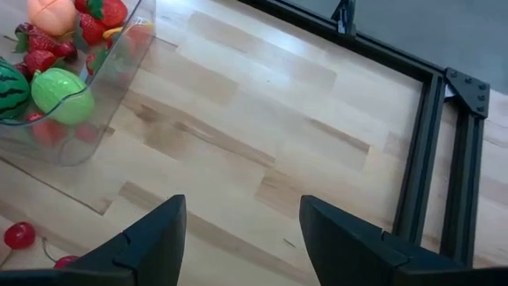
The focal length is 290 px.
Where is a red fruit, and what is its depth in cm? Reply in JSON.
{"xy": [21, 233], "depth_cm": 25.5}
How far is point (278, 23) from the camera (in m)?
0.424
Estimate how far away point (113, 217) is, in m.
0.287
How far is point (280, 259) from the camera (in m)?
0.289
